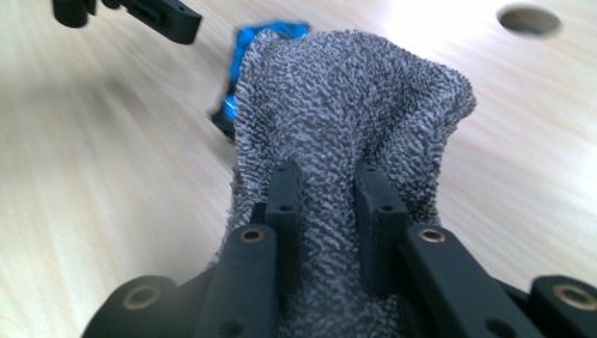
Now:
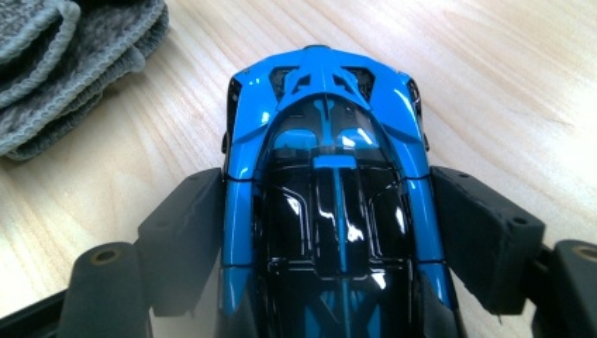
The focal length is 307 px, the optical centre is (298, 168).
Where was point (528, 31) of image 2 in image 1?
[393, 17]
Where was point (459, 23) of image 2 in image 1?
[359, 16]
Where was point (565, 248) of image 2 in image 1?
on the gripper
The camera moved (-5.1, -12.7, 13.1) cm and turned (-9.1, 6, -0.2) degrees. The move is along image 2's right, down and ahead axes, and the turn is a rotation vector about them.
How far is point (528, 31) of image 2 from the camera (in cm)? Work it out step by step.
Same point in image 1: (393, 17)
Lens distortion: small
With the camera's turn undone = (393, 17) rotated by (9.1, -6, 0.2) degrees = (367, -43)
Parallax in x = 367 - 528 = -161 px
Pixels from centre = 367 - 298 = 69 px
Depth = (focal length * move right - pixels from centre * move ahead) / parallax = (307 * (-5.1) - 69 * 13.1) / (-161) = (-1565.7 - 903.9) / (-161) = -2469.6 / (-161) = 15.3 cm
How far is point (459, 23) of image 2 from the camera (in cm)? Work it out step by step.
Same point in image 1: (359, 16)
Lens distortion: small
With the camera's turn undone = (359, 16) rotated by (9.1, -6, 0.2) degrees = (331, -47)
Parallax in x = 331 - 459 = -128 px
Pixels from centre = 331 - 298 = 33 px
Depth = (focal length * move right - pixels from centre * move ahead) / parallax = (307 * (-5.1) - 33 * 13.1) / (-128) = (-1565.7 - 432.3) / (-128) = -1998 / (-128) = 15.6 cm
